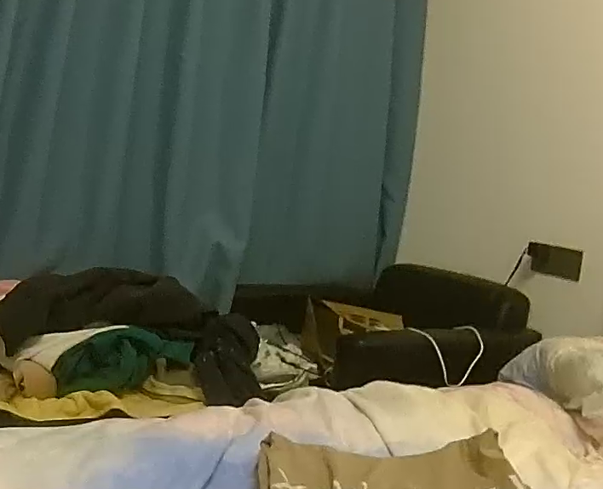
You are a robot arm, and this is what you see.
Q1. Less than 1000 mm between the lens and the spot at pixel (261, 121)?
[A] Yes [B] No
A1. B

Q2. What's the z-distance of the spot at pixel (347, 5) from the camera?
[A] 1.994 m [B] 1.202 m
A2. A

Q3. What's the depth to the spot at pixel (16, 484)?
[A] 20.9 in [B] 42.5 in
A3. A

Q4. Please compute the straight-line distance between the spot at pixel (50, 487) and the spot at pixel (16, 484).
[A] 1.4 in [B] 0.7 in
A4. A

